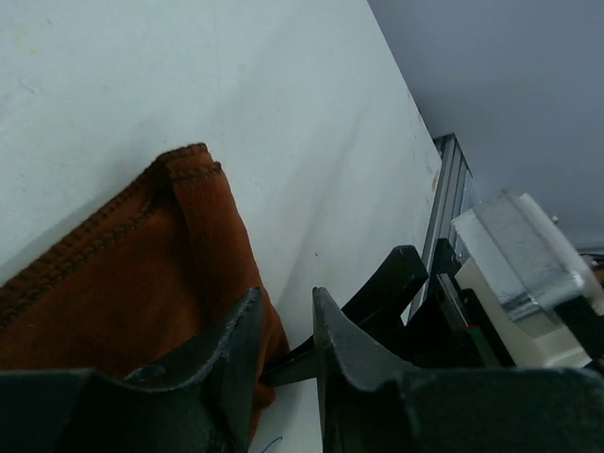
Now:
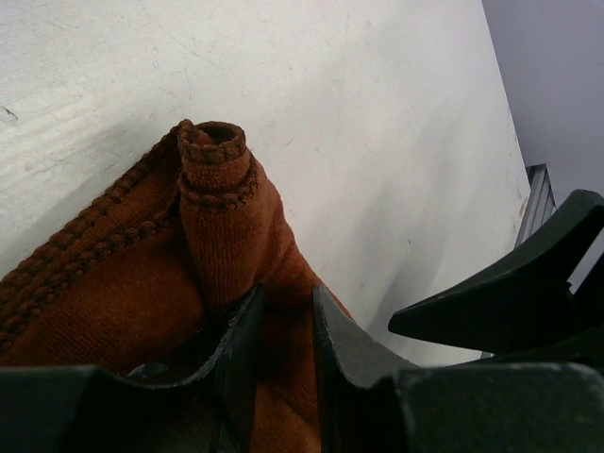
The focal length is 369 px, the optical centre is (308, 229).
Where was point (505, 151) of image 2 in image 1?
[410, 134]
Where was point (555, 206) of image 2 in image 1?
[469, 169]
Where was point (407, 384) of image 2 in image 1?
on the gripper
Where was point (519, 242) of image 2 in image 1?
[434, 214]
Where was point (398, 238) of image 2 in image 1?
[306, 252]
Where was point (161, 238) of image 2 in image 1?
moved
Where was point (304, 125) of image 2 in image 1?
hidden
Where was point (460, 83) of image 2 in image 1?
[353, 87]
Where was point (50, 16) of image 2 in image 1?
out of view
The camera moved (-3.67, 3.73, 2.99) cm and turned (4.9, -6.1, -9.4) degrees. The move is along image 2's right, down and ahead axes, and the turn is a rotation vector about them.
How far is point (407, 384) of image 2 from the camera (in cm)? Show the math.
Same point in image 1: it moves with the camera, so can't triangulate
Estimated depth ≈ 3.4 cm
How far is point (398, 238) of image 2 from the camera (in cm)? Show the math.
Same point in image 1: (306, 252)
Lens distortion: small
Without the rotation = (306, 252) rotated by (-4.9, 6.1, 9.4) degrees = (339, 287)
Shift in x = 339 − 398 = -59 px
Pixels from centre = 339 − 308 = 31 px
Depth = (focal length × move right − pixels from centre × move ahead) ÷ shift = (369 × (-3.67) − 31 × 2.99) ÷ (-59) = (-1354.23 − 92.69) ÷ (-59) = -1446.92 ÷ (-59) = 24.5 cm
